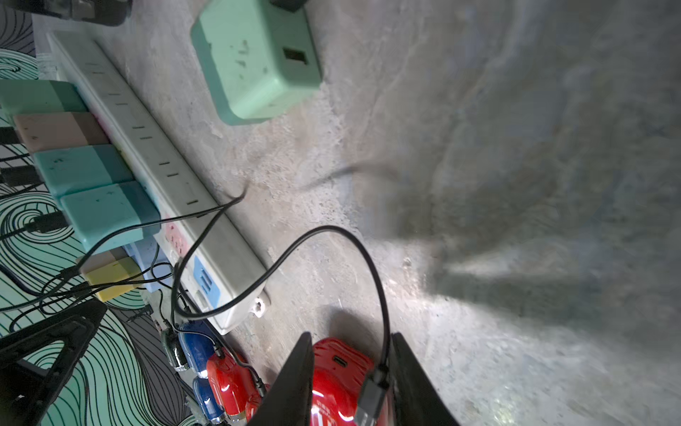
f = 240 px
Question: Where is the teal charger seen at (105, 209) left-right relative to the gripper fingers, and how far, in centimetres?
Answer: Something like 17.7 cm left.

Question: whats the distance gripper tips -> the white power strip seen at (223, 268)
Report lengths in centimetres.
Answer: I'd put it at 11.2 cm.

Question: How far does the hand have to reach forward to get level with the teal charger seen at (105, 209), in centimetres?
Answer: 9.1 cm ahead.

